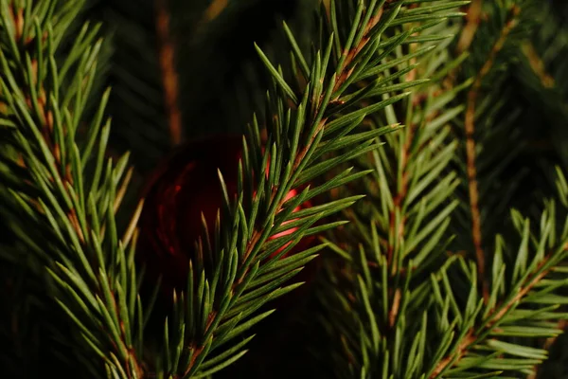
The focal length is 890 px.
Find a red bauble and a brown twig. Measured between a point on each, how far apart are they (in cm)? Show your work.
Red bauble: pixel (186, 207), depth ≈ 29.3 cm
Brown twig: pixel (538, 65), depth ≈ 38.9 cm
Gap in the image plane ≈ 15.6 cm
Depth gap = 38.9 − 29.3 = 9.6 cm
Distance = √(gap in the image plane² + depth gap²) = √(15.6² + 9.6²) = 18.3 cm
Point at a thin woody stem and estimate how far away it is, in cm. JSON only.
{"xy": [297, 162], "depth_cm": 25.9}
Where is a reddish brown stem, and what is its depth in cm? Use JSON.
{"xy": [470, 146], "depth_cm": 34.4}
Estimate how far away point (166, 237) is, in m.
0.297
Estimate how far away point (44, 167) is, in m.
0.266
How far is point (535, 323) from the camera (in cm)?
29.1
